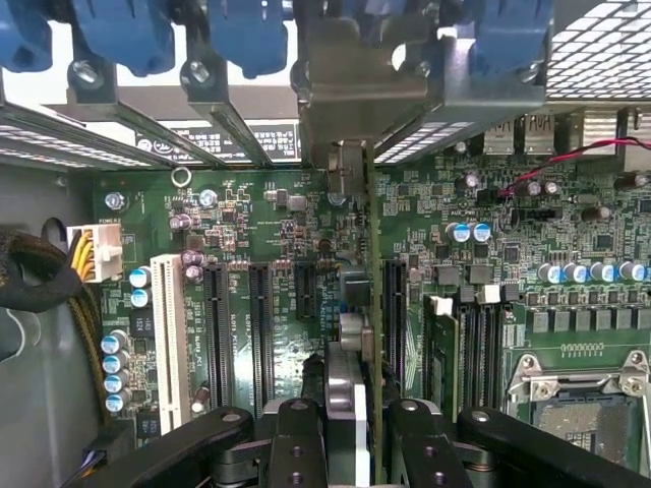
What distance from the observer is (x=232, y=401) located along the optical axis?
0.187 meters

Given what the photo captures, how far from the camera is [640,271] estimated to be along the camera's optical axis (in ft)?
0.606

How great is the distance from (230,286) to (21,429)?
9.1 cm

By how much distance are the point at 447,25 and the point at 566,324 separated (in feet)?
0.547

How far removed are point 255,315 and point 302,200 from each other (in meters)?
0.057

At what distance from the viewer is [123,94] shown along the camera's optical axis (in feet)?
0.246

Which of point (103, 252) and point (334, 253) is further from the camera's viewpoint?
point (334, 253)

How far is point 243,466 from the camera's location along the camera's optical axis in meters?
0.091

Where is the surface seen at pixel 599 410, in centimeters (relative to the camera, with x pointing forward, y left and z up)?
(19.6, -13.6, -8.0)

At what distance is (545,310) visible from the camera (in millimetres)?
190

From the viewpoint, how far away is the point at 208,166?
0.177 m

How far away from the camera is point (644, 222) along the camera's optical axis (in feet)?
0.627

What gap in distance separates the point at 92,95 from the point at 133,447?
0.552 feet

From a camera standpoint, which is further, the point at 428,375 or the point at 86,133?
the point at 428,375

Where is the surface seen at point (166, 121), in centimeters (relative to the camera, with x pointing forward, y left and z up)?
(18.0, 7.2, 5.8)

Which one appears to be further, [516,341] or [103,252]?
[516,341]

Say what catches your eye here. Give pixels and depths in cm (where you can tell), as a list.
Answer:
- gpu (372, 305)
- motherboard (254, 234): 18.3 cm

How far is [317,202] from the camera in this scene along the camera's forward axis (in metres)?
0.183
